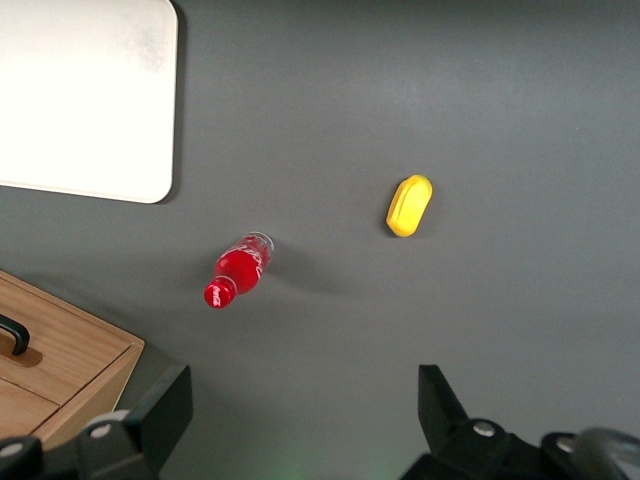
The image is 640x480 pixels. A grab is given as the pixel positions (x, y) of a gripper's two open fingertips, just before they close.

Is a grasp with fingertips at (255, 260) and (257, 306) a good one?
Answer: No

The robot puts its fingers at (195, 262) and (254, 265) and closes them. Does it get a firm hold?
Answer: No

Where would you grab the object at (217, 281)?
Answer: [[206, 270], [245, 299]]

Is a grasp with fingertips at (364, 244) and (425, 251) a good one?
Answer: No

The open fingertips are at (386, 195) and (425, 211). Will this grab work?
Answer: Yes

